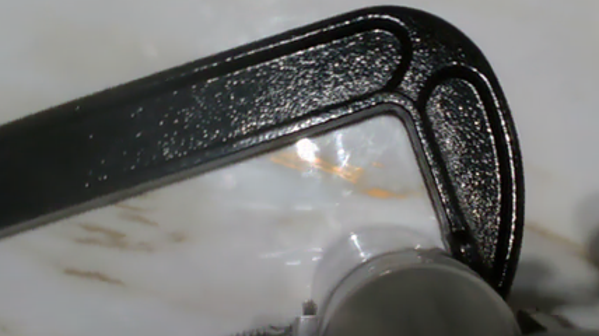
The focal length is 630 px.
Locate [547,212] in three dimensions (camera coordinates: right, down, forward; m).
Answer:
(0.111, 0.020, 0.281)

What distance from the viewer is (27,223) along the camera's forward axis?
0.278 metres

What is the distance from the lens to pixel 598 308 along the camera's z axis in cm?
27.9

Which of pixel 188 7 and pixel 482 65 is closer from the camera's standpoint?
pixel 482 65

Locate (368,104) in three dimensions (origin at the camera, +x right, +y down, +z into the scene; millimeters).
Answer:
(30, -27, 271)

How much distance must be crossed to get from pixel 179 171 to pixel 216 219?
0.093 feet

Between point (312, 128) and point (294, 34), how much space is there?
0.135ft

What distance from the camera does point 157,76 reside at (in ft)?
0.908

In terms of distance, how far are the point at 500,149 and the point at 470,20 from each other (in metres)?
0.062

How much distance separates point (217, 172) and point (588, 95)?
0.556 feet

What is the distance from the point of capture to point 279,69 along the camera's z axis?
273 mm

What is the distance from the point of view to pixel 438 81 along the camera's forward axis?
27.0 centimetres

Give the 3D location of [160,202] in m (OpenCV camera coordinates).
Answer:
(-0.063, 0.015, 0.286)

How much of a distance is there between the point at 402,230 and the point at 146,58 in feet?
0.458

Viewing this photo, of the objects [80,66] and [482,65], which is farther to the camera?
[80,66]

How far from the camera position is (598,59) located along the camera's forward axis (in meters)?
0.282

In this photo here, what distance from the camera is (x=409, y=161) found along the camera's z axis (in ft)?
0.931

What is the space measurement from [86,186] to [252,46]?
93 mm

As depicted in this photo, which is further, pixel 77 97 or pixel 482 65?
pixel 77 97

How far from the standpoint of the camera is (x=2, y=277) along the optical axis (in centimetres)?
28.6

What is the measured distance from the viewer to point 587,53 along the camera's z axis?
11.13 inches
